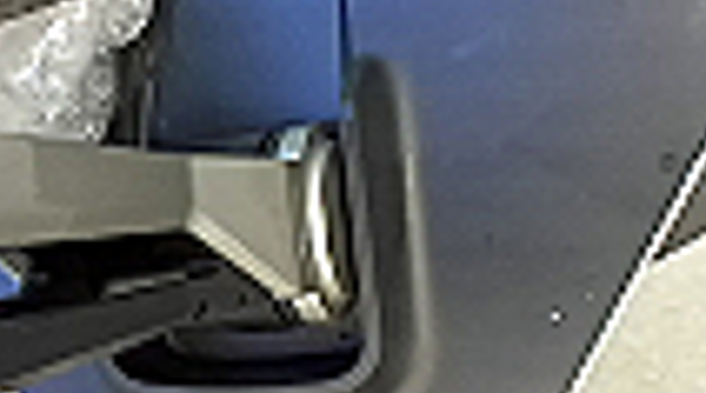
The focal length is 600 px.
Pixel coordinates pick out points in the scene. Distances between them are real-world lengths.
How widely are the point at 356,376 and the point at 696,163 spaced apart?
235 mm

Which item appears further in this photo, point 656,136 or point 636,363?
point 636,363

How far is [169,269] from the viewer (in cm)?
24.5

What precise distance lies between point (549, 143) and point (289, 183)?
16.4cm

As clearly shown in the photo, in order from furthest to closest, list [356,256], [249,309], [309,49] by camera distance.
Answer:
[309,49] > [356,256] > [249,309]

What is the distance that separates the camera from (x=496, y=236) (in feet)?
1.223

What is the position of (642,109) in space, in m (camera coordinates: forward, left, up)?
(0.367, -0.168, 0.050)

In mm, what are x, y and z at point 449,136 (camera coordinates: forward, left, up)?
(386, -60, 37)

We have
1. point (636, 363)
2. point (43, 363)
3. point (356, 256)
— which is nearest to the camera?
point (43, 363)

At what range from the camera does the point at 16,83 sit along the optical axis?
0.289 m

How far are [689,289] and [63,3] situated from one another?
61.3 cm

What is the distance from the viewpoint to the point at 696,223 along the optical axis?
1.293 ft

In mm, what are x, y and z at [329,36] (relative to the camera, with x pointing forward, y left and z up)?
(446, 18, 116)

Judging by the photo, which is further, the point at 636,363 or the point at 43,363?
the point at 636,363

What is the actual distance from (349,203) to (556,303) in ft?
0.452

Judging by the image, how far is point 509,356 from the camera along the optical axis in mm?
369

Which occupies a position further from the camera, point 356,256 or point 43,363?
point 356,256

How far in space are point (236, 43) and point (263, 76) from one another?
0.038 m

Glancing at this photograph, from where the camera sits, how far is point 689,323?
62.9cm

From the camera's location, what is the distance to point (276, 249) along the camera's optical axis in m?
0.297

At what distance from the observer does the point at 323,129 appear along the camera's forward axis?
0.367 m

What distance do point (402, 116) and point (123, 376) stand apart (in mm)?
282

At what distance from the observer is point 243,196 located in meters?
0.274
